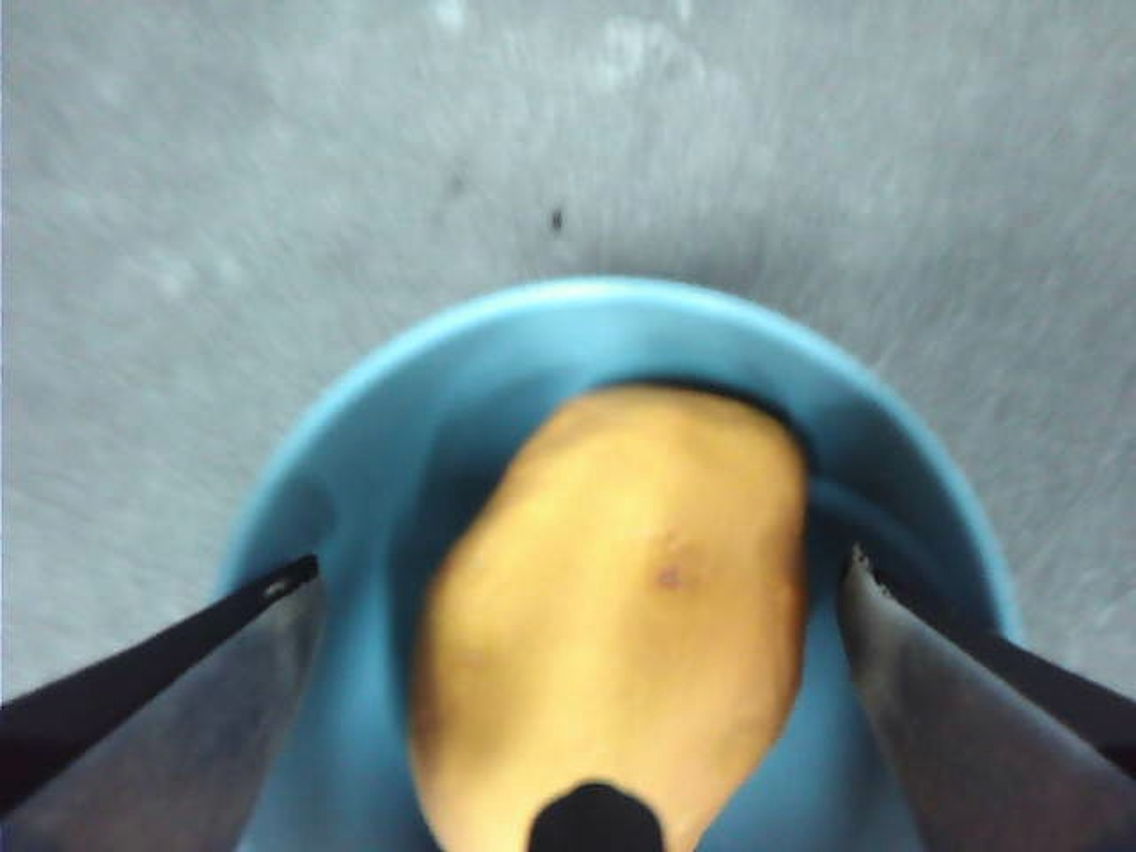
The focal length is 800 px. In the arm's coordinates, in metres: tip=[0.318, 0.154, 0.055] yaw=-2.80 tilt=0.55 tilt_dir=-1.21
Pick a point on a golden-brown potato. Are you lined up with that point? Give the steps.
Golden-brown potato: at (613, 606)
Spot straight below the gripper: (581, 577)
Error right in the picture: about 0.005 m
Error up in the picture: about -0.004 m
Picture right, in the arm's axes = (cos(yaw), sin(yaw)) = (cos(-2.80), sin(-2.80)) = (-0.942, -0.335)
Picture up, in the arm's axes = (-sin(yaw), cos(yaw)) = (0.335, -0.942)
Move = error right * picture right + error up * picture up = 0.005 * (-0.942, -0.335) + (-0.004) * (0.335, -0.942) = (-0.006, 0.002) m
Target = tip + move = (0.318, 0.154) + (-0.006, 0.002) = (0.312, 0.156) m
Length of the move = sqrt((-0.006)^2 + 0.002^2) = 0.006 m
Lined up (within 0.02 m)? 0.006 < 0.02, so yes
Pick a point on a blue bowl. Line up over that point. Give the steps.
Blue bowl: at (357, 515)
Spot straight below the gripper: (581, 577)
Error right in the picture: about -0.040 m
Error up in the picture: about 0.011 m
Picture right, in the arm's axes = (cos(yaw), sin(yaw)) = (cos(-2.80), sin(-2.80)) = (-0.942, -0.335)
Picture up, in the arm's axes = (-sin(yaw), cos(yaw)) = (0.335, -0.942)
Move = error right * picture right + error up * picture up = -0.040 * (-0.942, -0.335) + 0.011 * (0.335, -0.942) = (0.041, 0.003) m
Target = tip + move = (0.318, 0.154) + (0.041, 0.003) = (0.359, 0.157) m
Length of the move = sqrt(0.041^2 + 0.003^2) = 0.041 m
Already lined up (within 0.02 m)? 0.041 >= 0.02, so no
